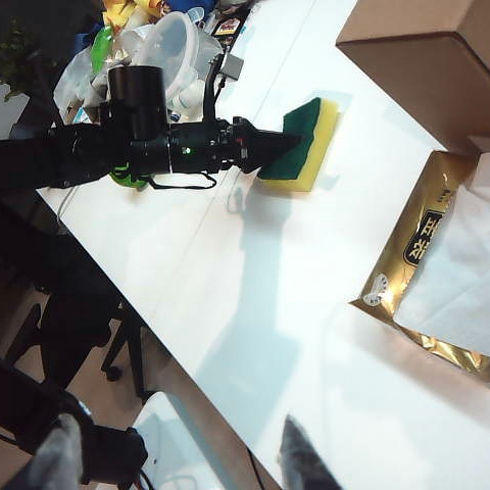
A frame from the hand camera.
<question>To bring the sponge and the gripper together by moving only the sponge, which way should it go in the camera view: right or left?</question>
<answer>Left.</answer>
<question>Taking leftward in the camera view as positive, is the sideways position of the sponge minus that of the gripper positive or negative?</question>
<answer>Negative.</answer>
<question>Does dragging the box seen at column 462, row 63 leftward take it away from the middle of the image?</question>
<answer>No.</answer>
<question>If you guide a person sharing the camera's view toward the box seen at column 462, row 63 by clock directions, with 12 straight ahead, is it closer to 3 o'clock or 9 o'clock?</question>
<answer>3 o'clock.</answer>
